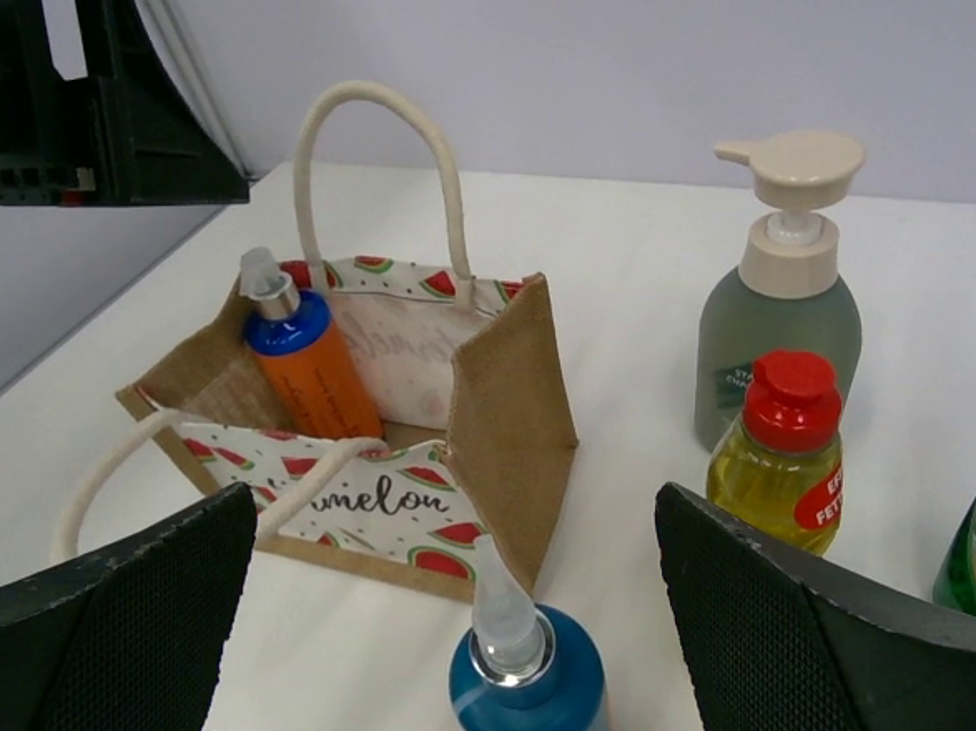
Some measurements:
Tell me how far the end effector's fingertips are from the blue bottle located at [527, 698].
0.101 metres
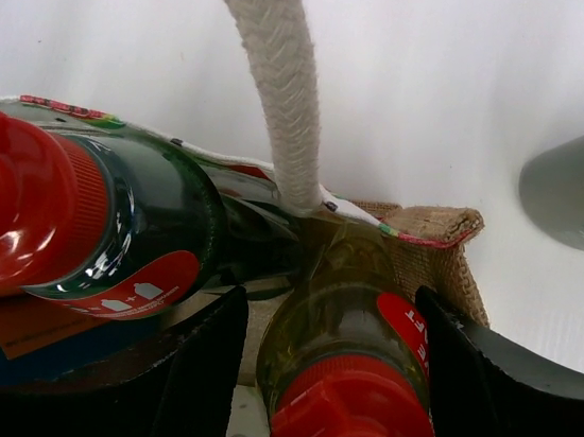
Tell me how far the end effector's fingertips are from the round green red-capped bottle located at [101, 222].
0.084 metres
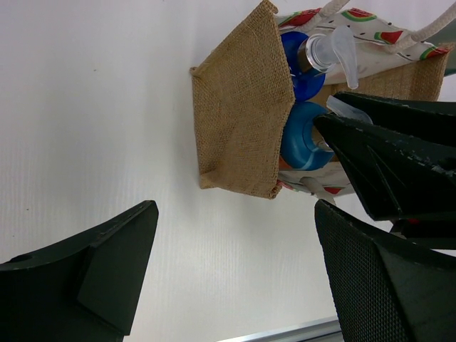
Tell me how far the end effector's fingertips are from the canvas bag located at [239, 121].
0.132 metres
